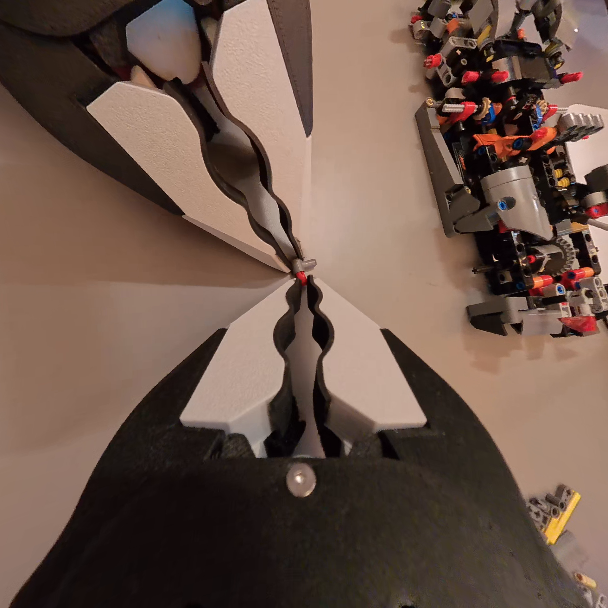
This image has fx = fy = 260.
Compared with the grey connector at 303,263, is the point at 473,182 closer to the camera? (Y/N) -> N.
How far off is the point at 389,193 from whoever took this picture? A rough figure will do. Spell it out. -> Seven inches.
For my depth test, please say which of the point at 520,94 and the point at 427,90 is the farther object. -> The point at 427,90.
